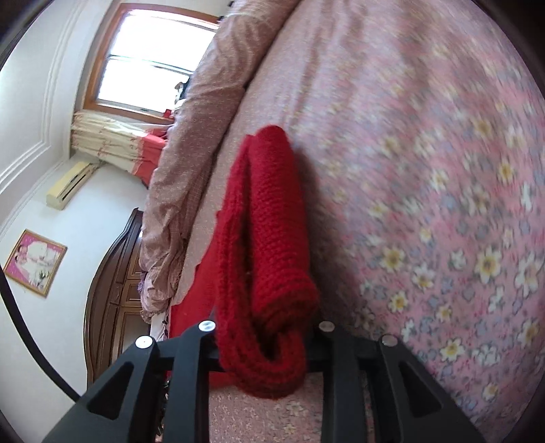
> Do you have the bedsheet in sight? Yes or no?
Yes.
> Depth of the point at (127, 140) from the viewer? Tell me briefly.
Approximately 79.2 inches.
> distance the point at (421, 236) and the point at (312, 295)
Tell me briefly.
That's roughly 2.0 inches.
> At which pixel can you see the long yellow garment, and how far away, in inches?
This image doesn't seem to have a long yellow garment in it.
